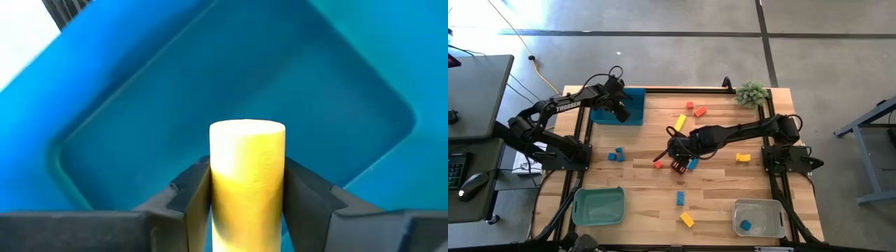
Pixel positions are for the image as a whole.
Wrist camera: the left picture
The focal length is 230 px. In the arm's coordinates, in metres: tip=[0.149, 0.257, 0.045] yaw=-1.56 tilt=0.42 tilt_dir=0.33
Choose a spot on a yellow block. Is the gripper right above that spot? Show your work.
Yellow block: at (246, 151)
Where the gripper would land: (246, 167)
Offset right in the image ≈ 0.001 m
Offset up in the image ≈ 0.010 m
Image right, in the arm's axes = (cos(yaw), sin(yaw)) = (cos(-1.56), sin(-1.56)) = (0.011, -1.000)
Image up, in the arm's axes = (-sin(yaw), cos(yaw)) = (1.000, 0.011)
Move = offset right * image right + offset up * image up = 0.001 * (0.011, -1.000) + 0.010 * (1.000, 0.011) = (0.010, -0.001) m
Target = tip + move = (0.149, 0.257) + (0.010, -0.001) = (0.159, 0.256) m
Length of the move = sqrt(0.010^2 + (-0.001)^2) = 0.010 m
Lined up (within 0.02 m)? 0.010 < 0.02, so yes
